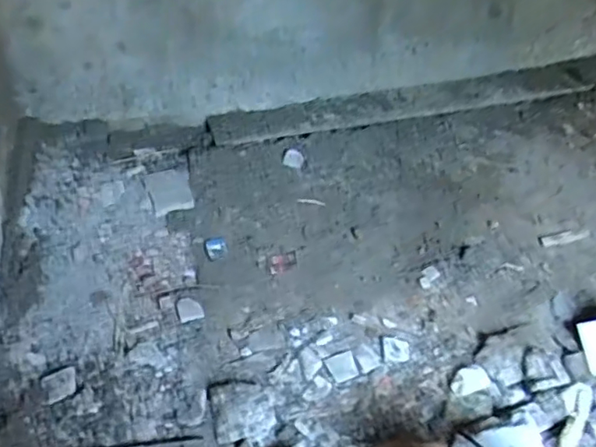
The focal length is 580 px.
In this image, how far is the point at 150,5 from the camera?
7.036ft

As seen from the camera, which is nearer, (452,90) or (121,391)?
(121,391)

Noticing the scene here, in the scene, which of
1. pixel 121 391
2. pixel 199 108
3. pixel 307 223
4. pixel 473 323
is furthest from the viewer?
pixel 199 108

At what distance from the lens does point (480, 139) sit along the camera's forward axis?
2.68 m

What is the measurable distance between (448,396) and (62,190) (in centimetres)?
153.4

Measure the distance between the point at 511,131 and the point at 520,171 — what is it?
0.32 metres

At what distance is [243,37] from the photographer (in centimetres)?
237.6

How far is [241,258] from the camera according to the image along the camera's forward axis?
208.8 centimetres

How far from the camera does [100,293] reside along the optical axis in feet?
6.31

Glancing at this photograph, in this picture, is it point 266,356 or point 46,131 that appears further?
point 46,131

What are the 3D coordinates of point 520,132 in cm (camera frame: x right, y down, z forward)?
(105.0, -42.9, 275.5)

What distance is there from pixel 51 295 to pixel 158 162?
730mm

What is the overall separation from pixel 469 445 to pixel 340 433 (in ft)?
1.14

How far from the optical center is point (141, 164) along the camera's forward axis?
2.35 metres

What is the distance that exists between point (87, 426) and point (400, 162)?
159.2cm

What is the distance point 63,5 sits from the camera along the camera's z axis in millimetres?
1965

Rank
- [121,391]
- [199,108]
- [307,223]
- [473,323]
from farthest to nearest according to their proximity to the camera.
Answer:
[199,108], [307,223], [473,323], [121,391]

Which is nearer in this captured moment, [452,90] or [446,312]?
[446,312]

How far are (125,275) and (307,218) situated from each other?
2.270 feet

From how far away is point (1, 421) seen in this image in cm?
152.7

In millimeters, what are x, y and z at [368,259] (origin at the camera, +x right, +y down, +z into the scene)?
(248, 128, 2060)

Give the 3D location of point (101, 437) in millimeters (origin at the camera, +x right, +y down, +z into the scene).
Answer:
(-522, 569, 1550)

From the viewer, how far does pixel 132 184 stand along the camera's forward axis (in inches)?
88.01
